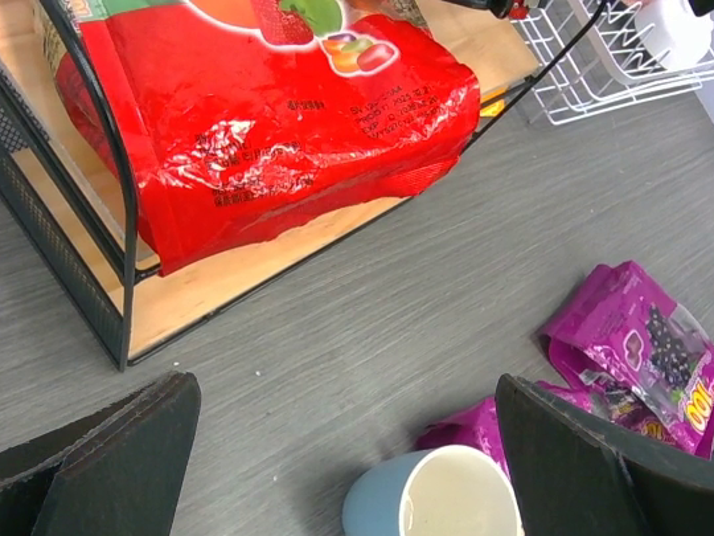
- gripper lateral delta to the blue mug near 430,515: Right: 0.053 m.
- the blue mug near 430,515 along-axis offset from the gripper tips: 0.041 m.
- the red bag near 269,115 left-right relation to gripper: Left.
- fingertip plane to the red bag near 269,115: 0.071 m.
